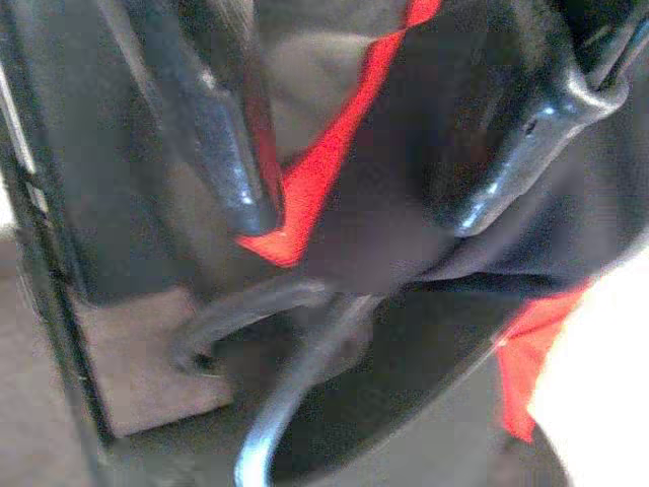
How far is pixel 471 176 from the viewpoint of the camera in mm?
79

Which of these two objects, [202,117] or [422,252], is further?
[422,252]

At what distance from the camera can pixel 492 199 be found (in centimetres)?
8.0

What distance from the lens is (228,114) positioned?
60 millimetres

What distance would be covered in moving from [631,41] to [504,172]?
0.081 ft

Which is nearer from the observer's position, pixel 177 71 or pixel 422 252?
pixel 177 71

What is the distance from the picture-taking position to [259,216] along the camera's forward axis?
82mm

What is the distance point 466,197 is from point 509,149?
18 millimetres

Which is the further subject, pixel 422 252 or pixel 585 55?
pixel 422 252

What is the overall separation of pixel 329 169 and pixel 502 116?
0.052 metres

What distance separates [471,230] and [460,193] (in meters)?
0.012

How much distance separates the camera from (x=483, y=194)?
0.080 metres

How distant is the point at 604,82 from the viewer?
6.1 centimetres

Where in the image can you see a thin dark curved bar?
(256,307)

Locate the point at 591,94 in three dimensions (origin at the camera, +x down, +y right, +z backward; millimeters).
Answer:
(-22, 39, -58)

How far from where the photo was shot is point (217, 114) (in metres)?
0.060

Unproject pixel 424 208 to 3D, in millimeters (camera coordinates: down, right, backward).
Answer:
(-11, 27, -109)

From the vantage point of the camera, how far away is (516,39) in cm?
6.1
